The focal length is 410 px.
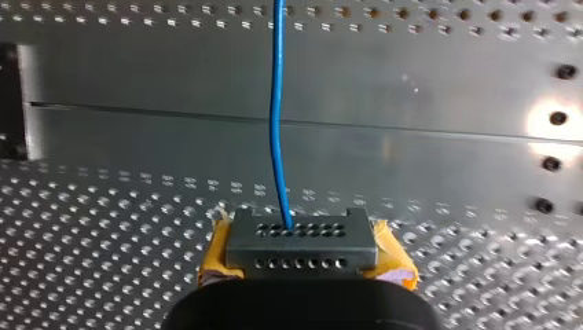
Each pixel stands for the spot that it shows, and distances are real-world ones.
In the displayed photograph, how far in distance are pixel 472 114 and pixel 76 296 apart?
0.376 meters

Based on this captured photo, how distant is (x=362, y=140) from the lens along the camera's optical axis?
309mm

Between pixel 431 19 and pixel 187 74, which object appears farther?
pixel 187 74

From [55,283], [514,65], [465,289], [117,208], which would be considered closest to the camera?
[514,65]

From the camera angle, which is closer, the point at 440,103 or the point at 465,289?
the point at 440,103

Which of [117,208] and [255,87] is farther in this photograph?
[117,208]

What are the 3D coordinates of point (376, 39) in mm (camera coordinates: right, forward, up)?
(58, 293, 97)

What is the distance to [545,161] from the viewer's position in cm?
28.7

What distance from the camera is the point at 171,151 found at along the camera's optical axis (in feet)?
1.121

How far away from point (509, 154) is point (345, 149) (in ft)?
0.372

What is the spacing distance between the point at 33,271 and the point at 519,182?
428mm

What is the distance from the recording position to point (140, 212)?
0.358 metres

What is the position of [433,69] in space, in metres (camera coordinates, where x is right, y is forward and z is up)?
(0.098, 0.290, 0.075)

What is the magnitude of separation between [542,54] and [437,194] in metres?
0.115

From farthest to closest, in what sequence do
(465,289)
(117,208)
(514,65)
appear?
(117,208) > (465,289) > (514,65)

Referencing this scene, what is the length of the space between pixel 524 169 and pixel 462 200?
4.5 centimetres

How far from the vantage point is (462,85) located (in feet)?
0.945

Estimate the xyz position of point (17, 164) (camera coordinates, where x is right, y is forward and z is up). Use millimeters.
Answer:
(-249, 374, 11)

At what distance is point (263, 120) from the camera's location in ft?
1.053

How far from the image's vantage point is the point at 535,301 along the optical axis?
1.004 feet

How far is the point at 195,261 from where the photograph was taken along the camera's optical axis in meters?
0.357

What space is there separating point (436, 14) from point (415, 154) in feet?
0.317

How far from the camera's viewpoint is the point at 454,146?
0.974 ft
